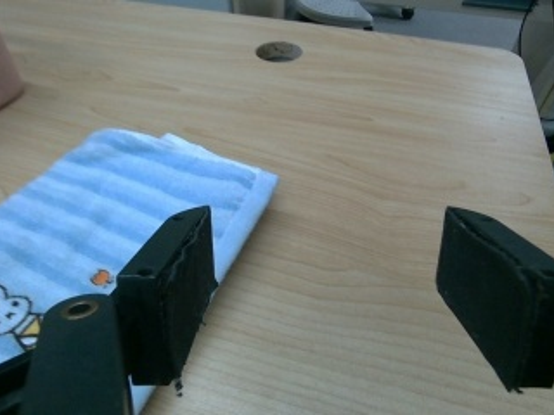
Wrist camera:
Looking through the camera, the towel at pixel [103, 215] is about 21.6cm away.
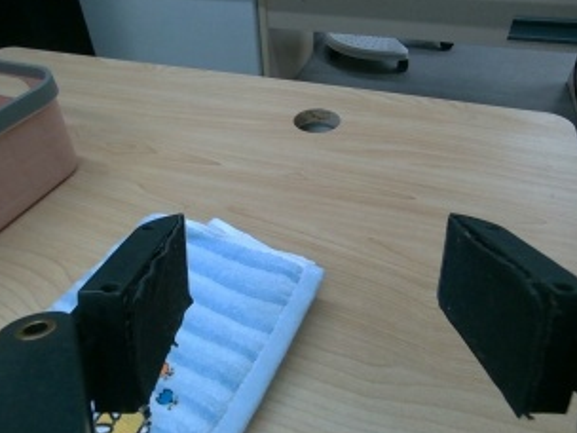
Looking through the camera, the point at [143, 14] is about 148.8cm away.
